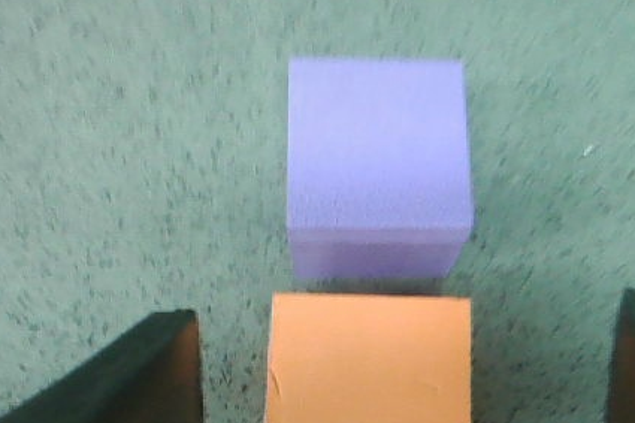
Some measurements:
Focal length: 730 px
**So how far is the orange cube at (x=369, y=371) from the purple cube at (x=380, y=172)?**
64 millimeters

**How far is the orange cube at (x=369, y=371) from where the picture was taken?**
218 millimeters

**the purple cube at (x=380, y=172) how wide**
59 millimeters

